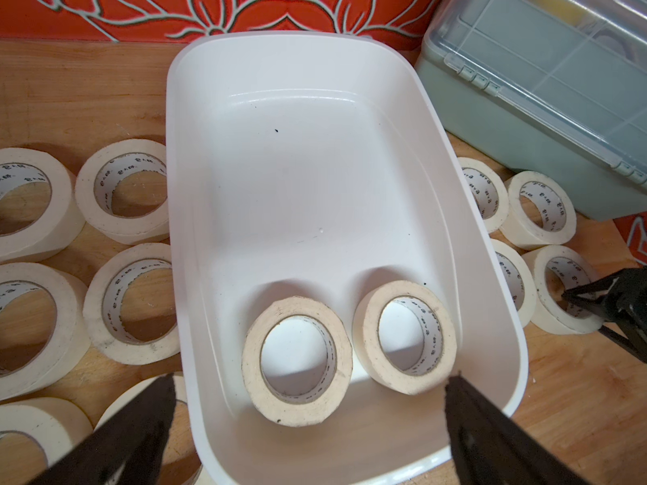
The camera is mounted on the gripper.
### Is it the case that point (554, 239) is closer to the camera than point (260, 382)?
no

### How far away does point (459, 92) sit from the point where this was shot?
15.8 in

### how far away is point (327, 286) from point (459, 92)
12.7 in

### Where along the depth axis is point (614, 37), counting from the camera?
12.2 in

